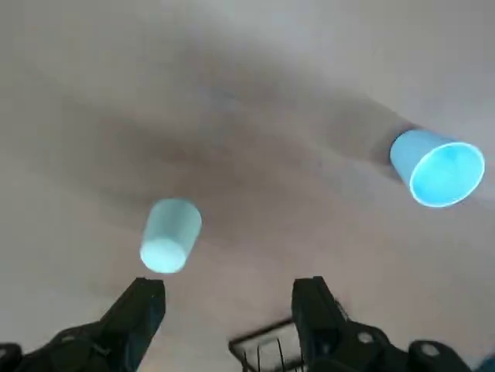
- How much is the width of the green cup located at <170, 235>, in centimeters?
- 6.7 centimeters
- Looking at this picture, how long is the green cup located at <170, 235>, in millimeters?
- 106 millimeters
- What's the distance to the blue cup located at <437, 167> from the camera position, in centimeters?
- 37.9 centimeters
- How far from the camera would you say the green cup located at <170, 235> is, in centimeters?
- 36.7 centimeters
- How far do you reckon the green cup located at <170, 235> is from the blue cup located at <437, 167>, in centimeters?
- 34.7 centimeters
